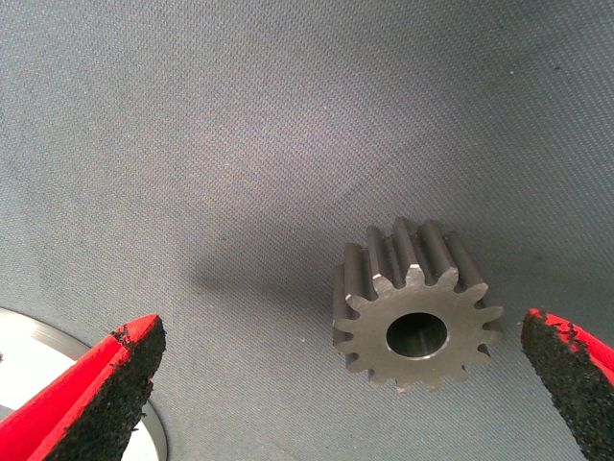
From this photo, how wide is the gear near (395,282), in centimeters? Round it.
roughly 4 cm

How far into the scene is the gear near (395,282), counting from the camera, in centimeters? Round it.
It's about 9 cm away.

